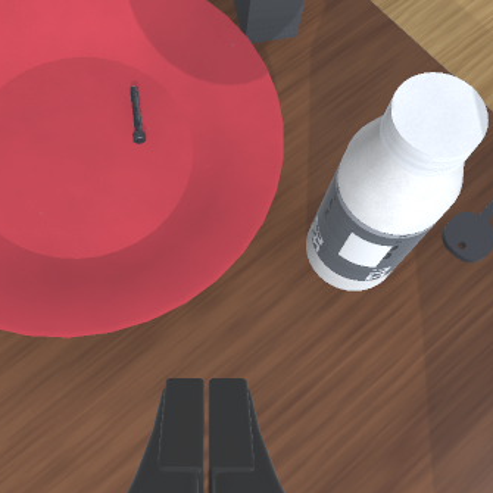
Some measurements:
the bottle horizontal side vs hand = Right
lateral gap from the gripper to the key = 128 mm to the right
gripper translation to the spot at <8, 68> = 100 mm to the left / 12 mm up / 252 mm forward
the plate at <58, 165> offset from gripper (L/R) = 71 mm to the left
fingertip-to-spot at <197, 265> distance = 177 mm
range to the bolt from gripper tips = 227 mm
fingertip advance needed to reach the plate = 217 mm
